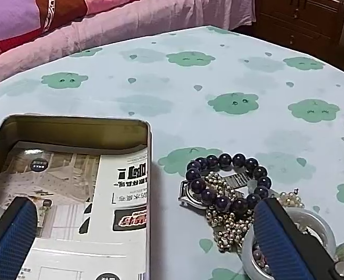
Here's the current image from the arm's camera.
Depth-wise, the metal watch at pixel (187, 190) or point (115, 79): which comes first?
metal watch at pixel (187, 190)

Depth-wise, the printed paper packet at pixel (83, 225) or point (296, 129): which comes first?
printed paper packet at pixel (83, 225)

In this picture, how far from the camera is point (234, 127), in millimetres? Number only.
371

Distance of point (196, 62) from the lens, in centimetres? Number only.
47.4

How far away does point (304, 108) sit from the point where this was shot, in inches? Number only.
15.5

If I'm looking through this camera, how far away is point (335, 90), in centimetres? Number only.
41.9

